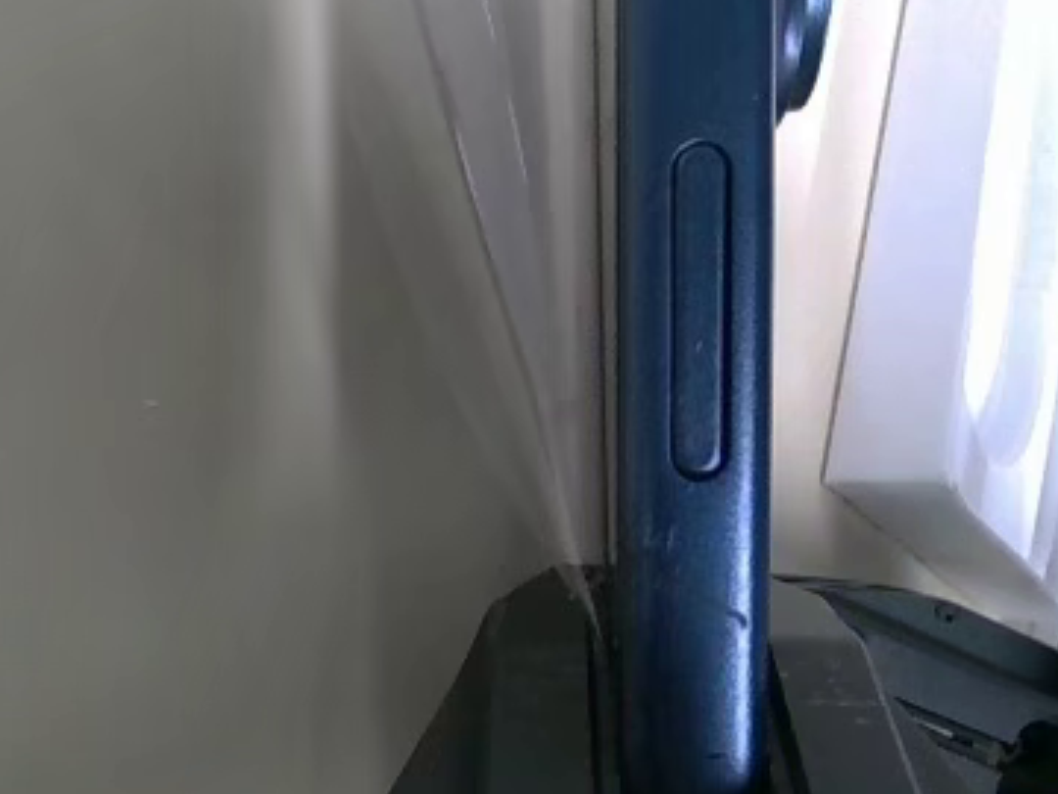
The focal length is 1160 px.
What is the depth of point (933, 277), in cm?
18.8
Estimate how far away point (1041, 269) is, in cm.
22.9
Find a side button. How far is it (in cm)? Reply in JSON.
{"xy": [697, 310], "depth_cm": 6.7}
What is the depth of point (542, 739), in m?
0.07
